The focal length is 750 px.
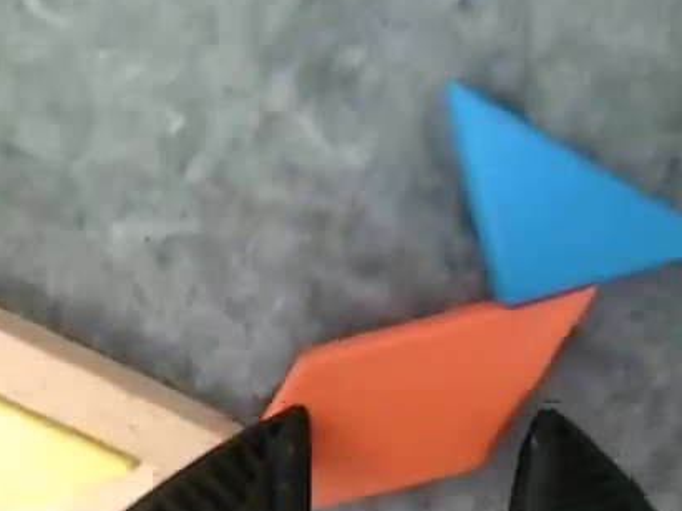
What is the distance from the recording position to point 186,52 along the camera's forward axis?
0.118 metres

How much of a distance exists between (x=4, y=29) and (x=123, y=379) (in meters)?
0.057

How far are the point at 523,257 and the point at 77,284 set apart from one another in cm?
7.2

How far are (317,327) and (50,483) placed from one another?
0.050 m

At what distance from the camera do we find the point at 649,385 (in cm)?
12.5

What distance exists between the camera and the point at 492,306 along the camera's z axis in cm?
11.8

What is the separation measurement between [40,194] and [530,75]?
79mm

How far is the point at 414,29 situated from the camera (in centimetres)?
11.7

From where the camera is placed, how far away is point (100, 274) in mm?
123

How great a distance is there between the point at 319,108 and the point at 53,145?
4.2cm

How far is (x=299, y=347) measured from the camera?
125 mm

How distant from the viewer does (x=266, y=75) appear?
0.118 meters

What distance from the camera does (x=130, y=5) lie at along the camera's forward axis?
0.117m

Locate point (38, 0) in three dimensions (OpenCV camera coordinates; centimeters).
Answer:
(-4.5, -3.8, 11.7)

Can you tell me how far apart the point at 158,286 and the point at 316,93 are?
4.0 centimetres

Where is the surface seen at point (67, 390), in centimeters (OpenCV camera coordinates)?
(-4.3, 2.1, 11.8)

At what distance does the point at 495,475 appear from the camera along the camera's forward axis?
0.128 m

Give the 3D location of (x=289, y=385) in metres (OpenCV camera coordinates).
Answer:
(-0.008, 0.021, 0.121)
